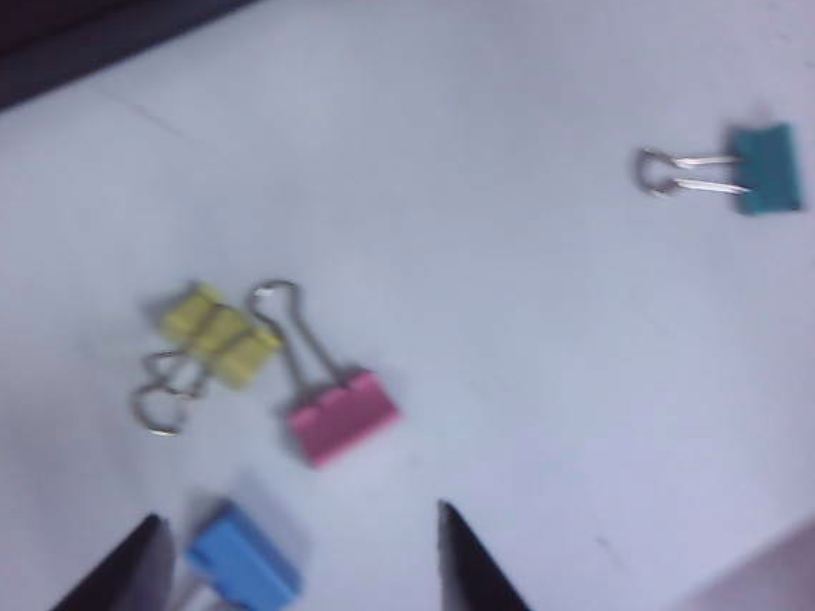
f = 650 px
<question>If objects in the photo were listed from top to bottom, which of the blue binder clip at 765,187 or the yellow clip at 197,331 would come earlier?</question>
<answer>the blue binder clip</answer>
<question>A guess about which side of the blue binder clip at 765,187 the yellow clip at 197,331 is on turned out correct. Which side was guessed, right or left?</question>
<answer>left</answer>
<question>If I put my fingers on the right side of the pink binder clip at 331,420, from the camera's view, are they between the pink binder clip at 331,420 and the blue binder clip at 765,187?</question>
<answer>yes</answer>
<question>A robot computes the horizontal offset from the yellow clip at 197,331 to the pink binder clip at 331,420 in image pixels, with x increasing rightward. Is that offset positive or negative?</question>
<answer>positive</answer>
